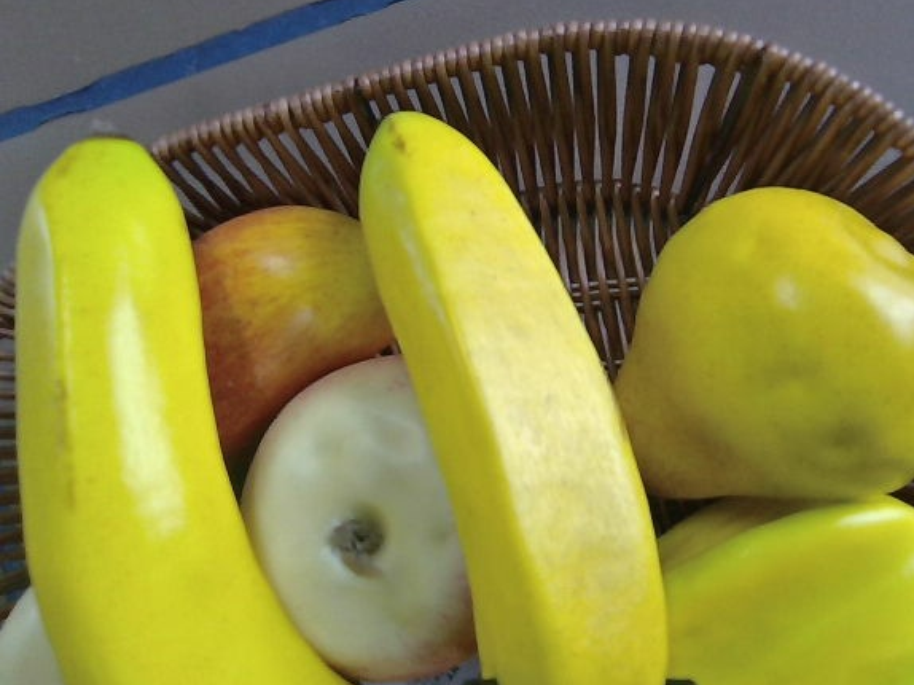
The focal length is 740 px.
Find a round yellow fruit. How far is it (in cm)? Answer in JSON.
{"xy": [801, 360], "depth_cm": 14.9}
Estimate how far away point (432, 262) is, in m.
0.130
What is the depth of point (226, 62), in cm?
25.4
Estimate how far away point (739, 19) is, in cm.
22.7
